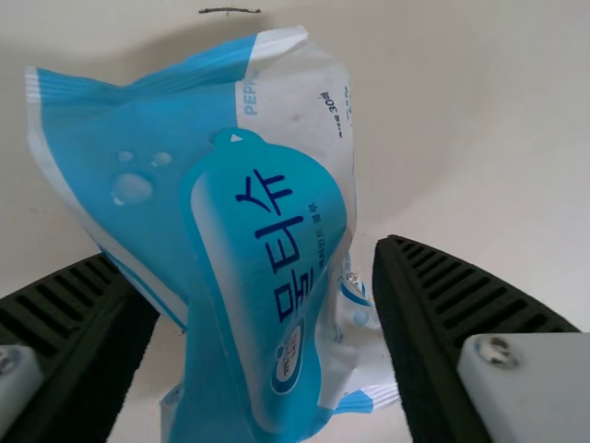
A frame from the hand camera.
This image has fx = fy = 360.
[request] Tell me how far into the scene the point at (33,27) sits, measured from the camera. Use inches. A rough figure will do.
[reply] ~5 in.
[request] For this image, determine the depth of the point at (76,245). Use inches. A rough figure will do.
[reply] ~5 in.
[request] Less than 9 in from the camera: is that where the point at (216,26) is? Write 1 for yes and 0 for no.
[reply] 1
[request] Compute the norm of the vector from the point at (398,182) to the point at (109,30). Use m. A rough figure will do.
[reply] ~0.13 m.
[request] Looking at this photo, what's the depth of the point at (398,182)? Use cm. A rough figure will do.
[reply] ~16 cm.
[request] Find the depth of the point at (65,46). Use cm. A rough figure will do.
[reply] ~12 cm.
